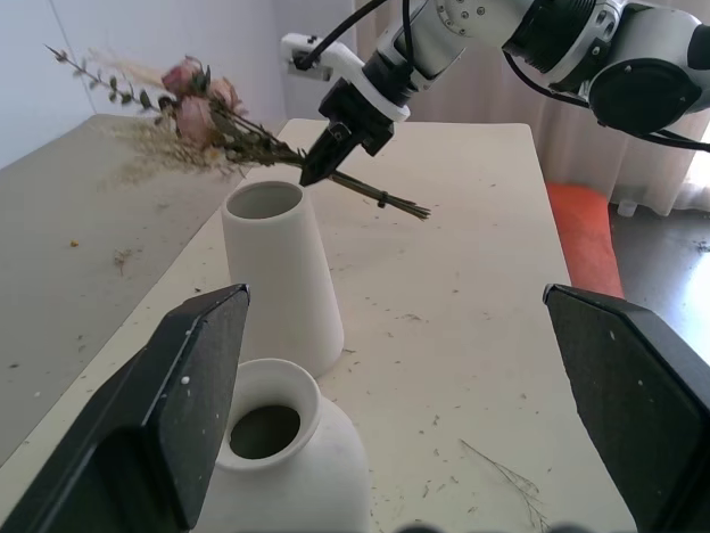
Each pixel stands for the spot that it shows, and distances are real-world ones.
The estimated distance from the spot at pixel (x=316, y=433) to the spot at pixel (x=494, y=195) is 0.44 m.
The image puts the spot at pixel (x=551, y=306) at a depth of 0.10 m.
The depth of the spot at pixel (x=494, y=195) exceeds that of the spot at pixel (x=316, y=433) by 0.37 m.
